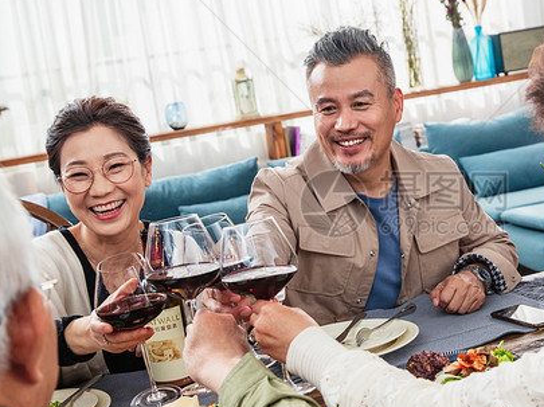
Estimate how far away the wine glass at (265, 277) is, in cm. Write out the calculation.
Endpoints: (272, 217), (285, 381)
True size ≈ 26.2 cm
Apparent size = sqrt((285 - 272)^2 + (381 - 217)^2) = 165 px
Focal length ≈ 890 px
Depth = focal length * true size / apparent size = 890 * 26.2 / 165 = 141.3 cm
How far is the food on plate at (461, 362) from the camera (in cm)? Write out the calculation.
Endpoints: (405, 368), (516, 359)
True size ≈ 18.9 cm
Apparent size = sqrt((516 - 405)^2 + (368 - 359)^2) = 111 px
Depth = focal length * true size / apparent size = 890 * 18.9 / 111 = 151.5 cm
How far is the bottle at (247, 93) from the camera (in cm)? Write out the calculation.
Endpoints: (239, 67), (248, 119)
True size ≈ 32.9 cm
Apparent size = sqrt((248 - 239)^2 + (119 - 67)^2) = 53 px
Depth = focal length * true size / apparent size = 890 * 32.9 / 53 = 552.5 cm
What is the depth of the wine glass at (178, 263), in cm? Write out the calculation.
Endpoints: (185, 216), (185, 310)
True size ≈ 15.2 cm
Apparent size = 310 - 216 = 94 px
Depth = focal length * true size / apparent size = 890 * 15.2 / 94 = 143.9 cm
